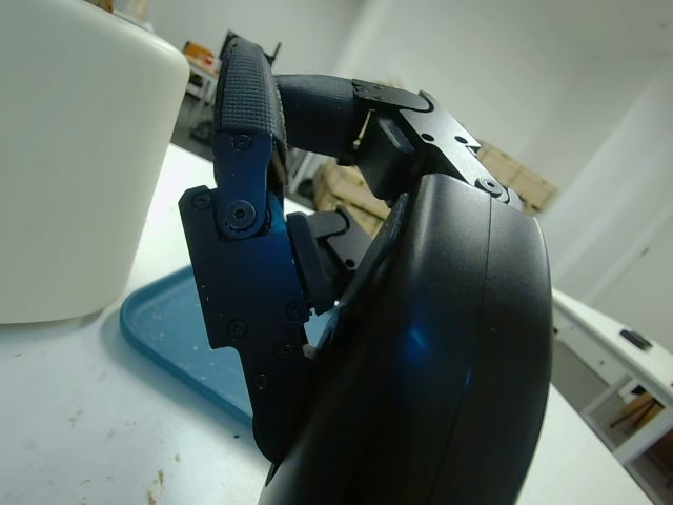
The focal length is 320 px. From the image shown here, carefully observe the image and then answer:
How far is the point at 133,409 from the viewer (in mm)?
166

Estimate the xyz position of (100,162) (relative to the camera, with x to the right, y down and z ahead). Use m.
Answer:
(-0.107, -0.041, 0.149)

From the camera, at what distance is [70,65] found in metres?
0.123

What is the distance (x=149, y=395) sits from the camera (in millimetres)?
177

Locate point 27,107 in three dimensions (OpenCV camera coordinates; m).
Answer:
(-0.117, -0.055, 0.121)

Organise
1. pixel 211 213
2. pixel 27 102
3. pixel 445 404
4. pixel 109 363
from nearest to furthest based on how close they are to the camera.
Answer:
1. pixel 445 404
2. pixel 211 213
3. pixel 27 102
4. pixel 109 363

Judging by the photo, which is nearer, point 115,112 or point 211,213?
point 211,213

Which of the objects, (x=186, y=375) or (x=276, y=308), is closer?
(x=276, y=308)

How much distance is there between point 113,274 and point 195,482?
4.80 inches

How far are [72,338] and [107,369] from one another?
2.8 cm

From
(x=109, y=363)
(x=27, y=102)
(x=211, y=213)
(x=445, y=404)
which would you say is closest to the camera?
(x=445, y=404)

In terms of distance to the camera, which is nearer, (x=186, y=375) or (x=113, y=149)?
(x=113, y=149)

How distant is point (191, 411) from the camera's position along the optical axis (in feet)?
0.597

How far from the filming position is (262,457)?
183 millimetres

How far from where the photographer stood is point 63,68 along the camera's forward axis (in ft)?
0.399

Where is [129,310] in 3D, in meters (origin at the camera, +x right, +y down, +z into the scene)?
(-0.130, 0.041, 0.207)

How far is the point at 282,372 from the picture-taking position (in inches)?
2.75

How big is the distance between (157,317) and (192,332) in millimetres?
26

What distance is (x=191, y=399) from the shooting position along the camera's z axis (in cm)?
18.8

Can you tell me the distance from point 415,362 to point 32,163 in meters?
0.168

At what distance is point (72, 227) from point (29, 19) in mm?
87

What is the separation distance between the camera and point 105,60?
0.424ft

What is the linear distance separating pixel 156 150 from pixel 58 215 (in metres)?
0.055
